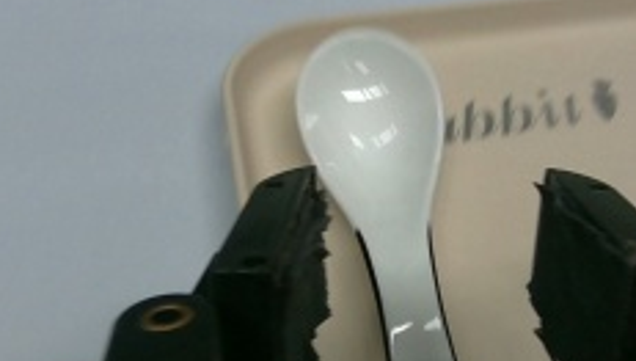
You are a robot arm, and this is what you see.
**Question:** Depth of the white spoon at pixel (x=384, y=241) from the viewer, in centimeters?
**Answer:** 16.0 cm

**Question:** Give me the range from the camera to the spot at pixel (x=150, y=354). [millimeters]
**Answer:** 65 mm

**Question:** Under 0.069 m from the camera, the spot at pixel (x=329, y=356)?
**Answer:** Nope

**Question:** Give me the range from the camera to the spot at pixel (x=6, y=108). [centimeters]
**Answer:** 20.8 cm

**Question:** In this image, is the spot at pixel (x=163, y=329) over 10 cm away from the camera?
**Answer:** Nope

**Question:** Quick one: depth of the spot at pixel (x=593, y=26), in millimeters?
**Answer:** 223 mm

